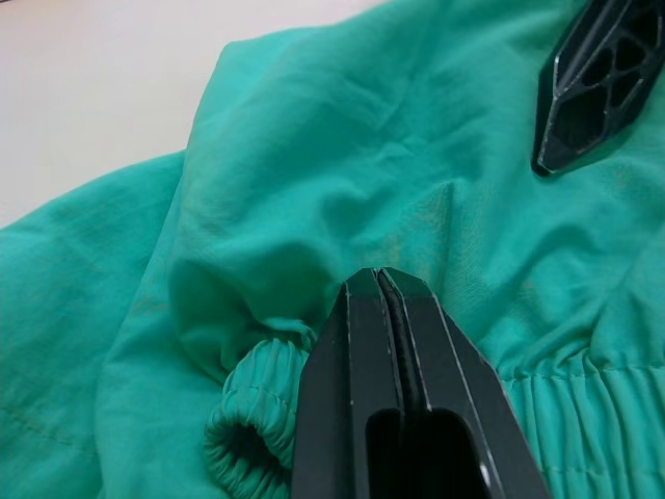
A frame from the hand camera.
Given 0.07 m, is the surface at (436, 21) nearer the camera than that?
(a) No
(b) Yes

(a)

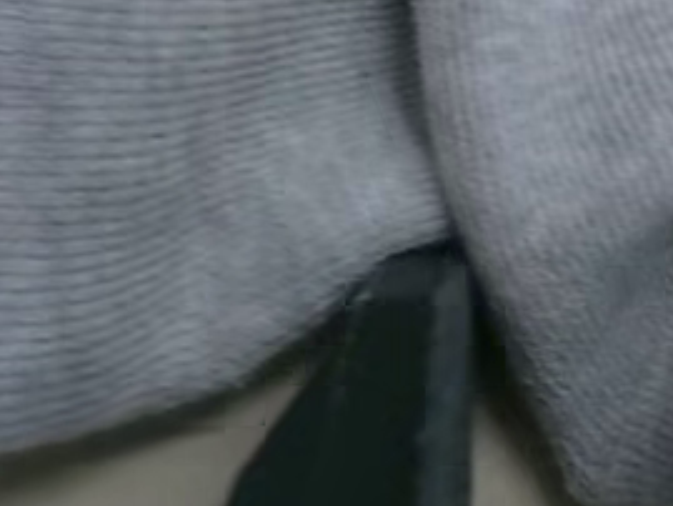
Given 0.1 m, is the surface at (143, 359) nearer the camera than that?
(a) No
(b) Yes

(b)

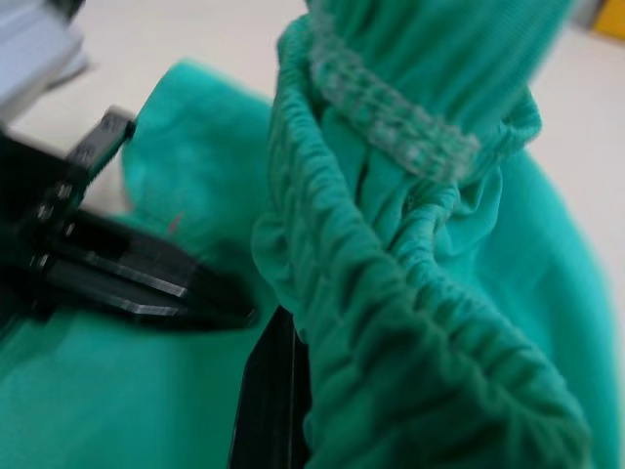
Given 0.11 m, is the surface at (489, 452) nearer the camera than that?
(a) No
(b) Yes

(b)

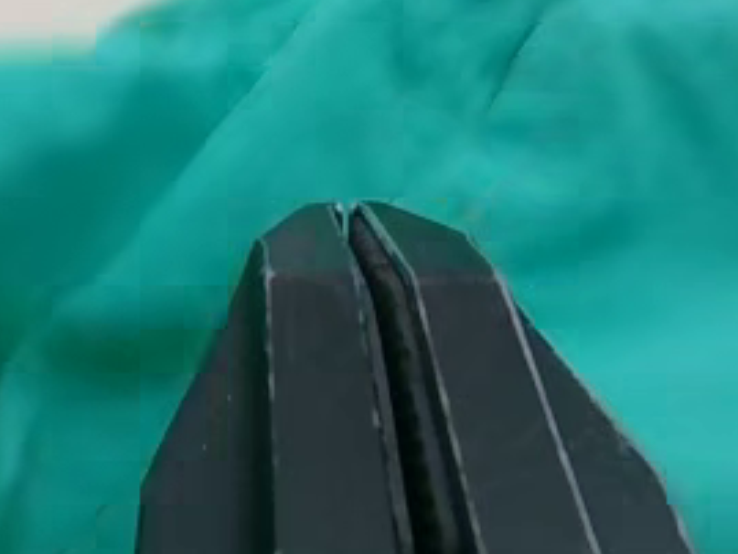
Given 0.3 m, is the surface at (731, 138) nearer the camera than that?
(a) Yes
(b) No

(a)

